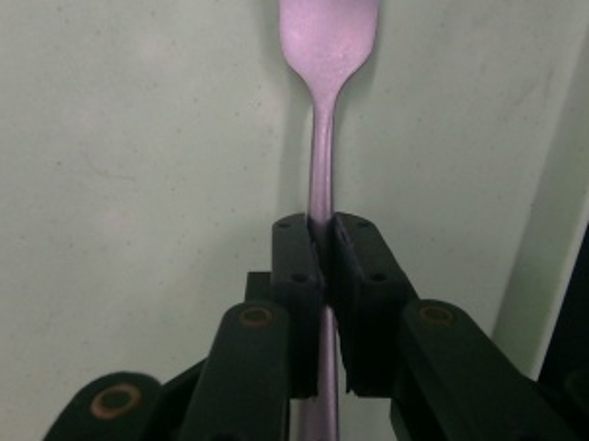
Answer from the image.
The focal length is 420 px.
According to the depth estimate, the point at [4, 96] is 10.5cm from the camera.
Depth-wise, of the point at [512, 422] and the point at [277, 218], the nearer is the point at [512, 422].
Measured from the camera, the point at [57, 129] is 10.7cm away.
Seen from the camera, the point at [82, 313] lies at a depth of 11.2cm.
